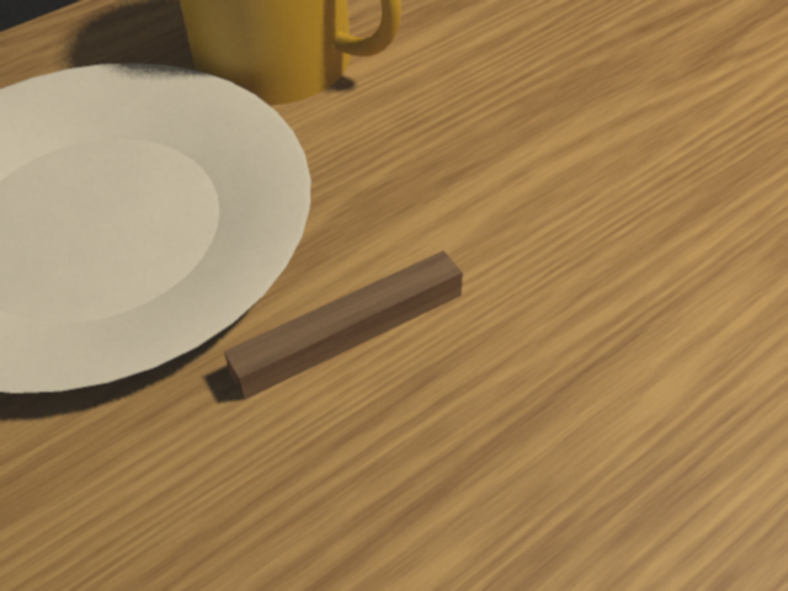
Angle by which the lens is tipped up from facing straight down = 39 deg
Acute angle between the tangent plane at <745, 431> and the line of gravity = 90 deg
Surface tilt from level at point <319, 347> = 89 deg
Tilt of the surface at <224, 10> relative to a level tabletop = 90 deg
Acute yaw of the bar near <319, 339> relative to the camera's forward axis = 61 deg
